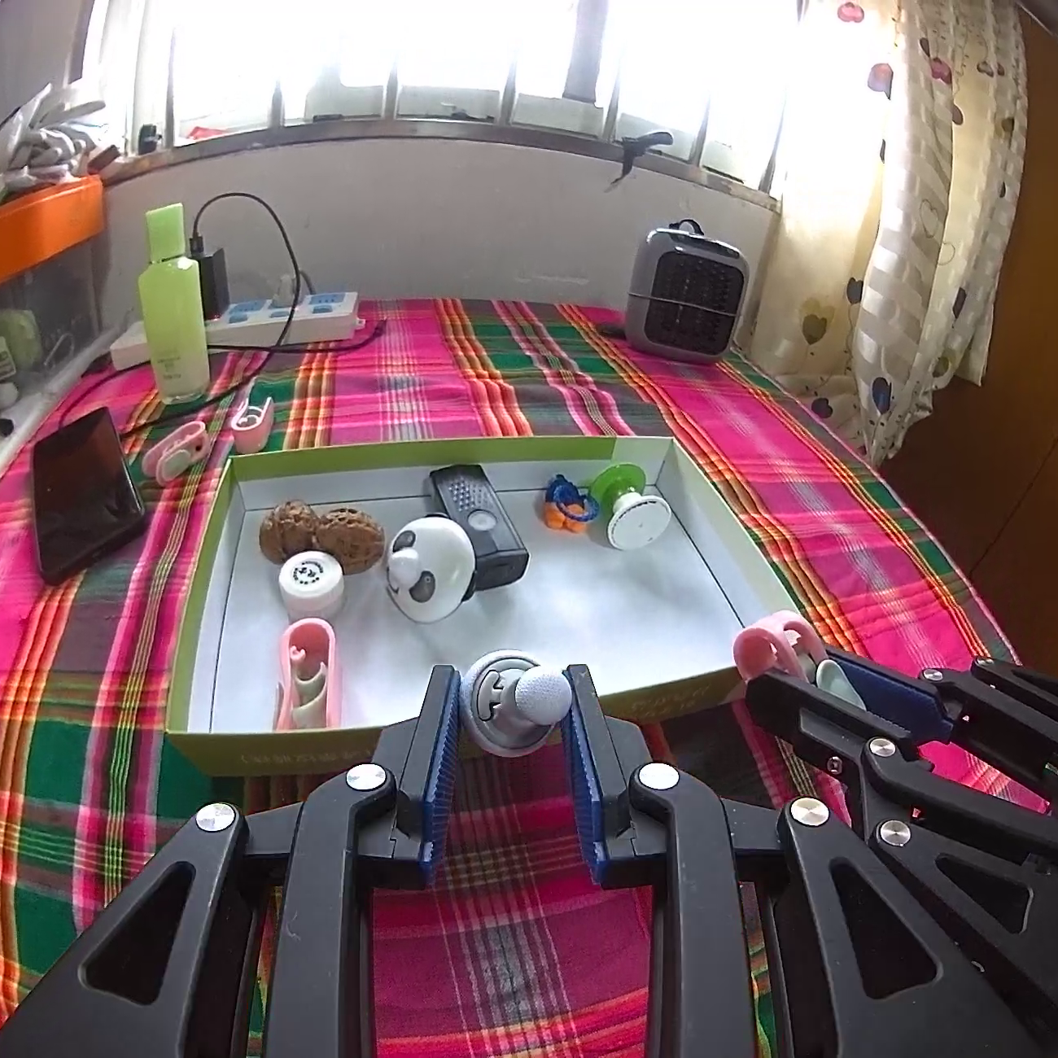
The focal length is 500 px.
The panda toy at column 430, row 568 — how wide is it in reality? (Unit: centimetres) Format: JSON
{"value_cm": 3.6}
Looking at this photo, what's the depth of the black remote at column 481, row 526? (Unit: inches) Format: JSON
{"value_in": 8.5}
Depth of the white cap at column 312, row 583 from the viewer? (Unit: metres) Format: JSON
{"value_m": 0.188}
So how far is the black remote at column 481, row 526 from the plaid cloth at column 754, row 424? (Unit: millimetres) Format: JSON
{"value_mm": 300}
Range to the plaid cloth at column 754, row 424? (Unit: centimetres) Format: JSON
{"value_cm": 38.8}
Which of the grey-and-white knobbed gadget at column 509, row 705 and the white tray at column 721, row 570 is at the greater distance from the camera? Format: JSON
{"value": "white tray"}
